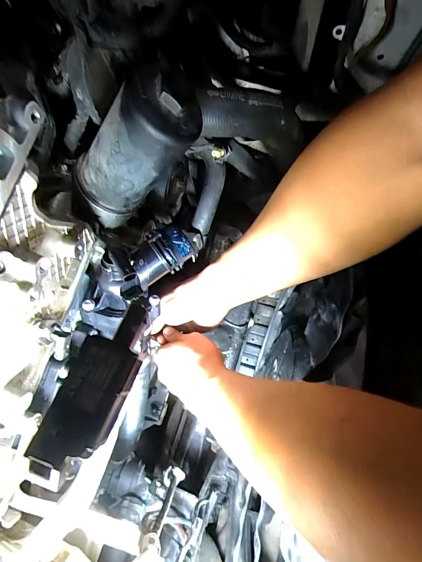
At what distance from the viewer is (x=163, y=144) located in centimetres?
21.4

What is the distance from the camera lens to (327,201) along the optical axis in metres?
0.21

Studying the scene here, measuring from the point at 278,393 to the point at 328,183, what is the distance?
5.52 inches

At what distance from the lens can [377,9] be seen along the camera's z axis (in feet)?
1.02

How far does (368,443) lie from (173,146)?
20.7 cm

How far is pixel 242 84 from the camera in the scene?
44.1 centimetres

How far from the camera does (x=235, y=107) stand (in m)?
0.28

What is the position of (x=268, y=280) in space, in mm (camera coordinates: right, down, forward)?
(54, 0, 285)

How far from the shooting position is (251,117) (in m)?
0.29

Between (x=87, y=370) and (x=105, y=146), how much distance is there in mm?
205

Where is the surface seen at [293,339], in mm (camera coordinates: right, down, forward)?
(107, 75, 389)

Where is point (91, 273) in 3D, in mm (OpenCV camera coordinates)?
(-129, -8, 326)

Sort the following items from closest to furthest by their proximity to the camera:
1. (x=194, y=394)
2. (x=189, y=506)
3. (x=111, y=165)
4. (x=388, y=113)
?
1. (x=388, y=113)
2. (x=111, y=165)
3. (x=194, y=394)
4. (x=189, y=506)

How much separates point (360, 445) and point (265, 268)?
0.18 m

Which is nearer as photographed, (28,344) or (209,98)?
(28,344)

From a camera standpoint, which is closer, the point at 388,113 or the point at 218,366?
the point at 388,113

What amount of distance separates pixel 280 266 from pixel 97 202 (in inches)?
7.23

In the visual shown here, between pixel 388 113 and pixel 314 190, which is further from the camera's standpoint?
pixel 314 190

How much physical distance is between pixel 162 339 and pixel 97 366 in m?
0.10

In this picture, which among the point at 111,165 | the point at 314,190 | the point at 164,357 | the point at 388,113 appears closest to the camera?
the point at 388,113

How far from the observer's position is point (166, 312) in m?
0.36

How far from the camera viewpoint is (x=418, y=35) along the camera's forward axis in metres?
0.32

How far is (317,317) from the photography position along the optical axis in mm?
357
